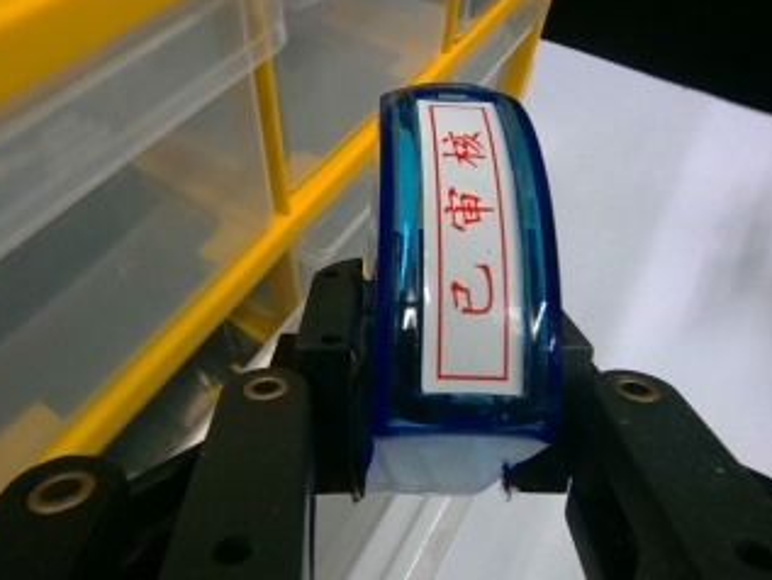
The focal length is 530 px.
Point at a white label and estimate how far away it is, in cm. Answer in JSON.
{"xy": [471, 242], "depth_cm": 7.4}
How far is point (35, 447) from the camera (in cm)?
12.8
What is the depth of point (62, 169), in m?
0.085
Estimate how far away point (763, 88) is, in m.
0.462
